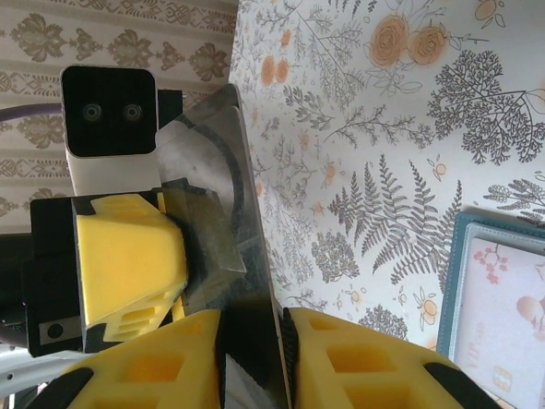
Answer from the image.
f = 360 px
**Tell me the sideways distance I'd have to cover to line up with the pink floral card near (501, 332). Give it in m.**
0.140 m to the right

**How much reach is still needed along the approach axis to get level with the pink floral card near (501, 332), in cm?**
7.7 cm

